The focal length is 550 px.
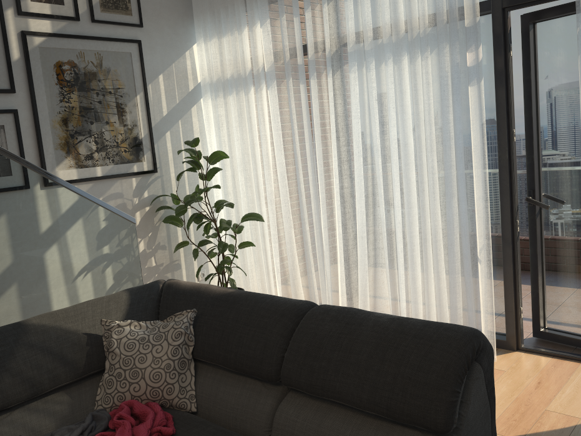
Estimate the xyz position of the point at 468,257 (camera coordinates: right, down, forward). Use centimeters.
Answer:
(103, 23, 317)

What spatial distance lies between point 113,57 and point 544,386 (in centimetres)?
345

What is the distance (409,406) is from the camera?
5.25 feet

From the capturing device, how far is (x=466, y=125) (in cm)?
310

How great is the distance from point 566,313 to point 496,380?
0.70 meters

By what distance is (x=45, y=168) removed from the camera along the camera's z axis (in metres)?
3.61

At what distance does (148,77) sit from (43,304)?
2235mm

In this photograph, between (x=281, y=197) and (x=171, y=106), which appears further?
(x=171, y=106)

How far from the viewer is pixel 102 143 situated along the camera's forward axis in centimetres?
391

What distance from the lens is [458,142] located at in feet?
10.1

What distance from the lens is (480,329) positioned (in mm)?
3321

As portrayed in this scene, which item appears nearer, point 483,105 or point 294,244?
point 483,105

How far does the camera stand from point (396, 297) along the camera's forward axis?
357cm

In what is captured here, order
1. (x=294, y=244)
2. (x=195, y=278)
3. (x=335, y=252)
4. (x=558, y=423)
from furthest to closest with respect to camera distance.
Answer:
(x=195, y=278) > (x=294, y=244) > (x=335, y=252) > (x=558, y=423)

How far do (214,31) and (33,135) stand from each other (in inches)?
62.0

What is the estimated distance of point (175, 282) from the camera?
2642mm

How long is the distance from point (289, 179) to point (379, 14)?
1.31 m

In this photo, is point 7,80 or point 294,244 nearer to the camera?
point 7,80

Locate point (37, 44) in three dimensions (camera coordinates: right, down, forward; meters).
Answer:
(-1.62, -1.11, 3.56)

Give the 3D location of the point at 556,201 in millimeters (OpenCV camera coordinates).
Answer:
(1573, -98, 3253)

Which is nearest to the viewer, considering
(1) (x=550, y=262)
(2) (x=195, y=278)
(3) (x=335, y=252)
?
(1) (x=550, y=262)

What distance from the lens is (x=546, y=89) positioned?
319 cm

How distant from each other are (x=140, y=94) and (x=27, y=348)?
2.46m
